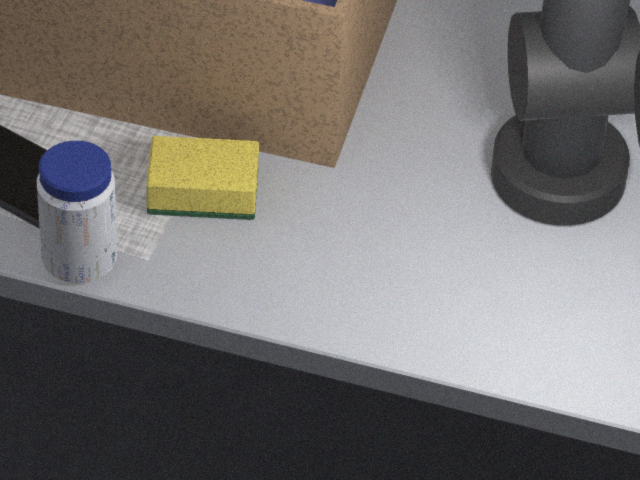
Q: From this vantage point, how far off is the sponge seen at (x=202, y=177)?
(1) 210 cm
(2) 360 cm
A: (1) 210 cm
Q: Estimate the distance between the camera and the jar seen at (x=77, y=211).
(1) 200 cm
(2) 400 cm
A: (1) 200 cm
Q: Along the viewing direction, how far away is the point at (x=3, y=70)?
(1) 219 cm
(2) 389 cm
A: (1) 219 cm
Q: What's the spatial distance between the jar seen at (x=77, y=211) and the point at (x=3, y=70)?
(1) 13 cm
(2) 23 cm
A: (2) 23 cm
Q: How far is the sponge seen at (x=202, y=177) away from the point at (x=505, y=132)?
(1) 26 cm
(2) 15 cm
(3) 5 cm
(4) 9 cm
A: (1) 26 cm
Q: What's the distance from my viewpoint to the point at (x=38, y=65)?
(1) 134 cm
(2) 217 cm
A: (2) 217 cm
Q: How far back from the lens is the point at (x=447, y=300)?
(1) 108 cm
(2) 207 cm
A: (2) 207 cm
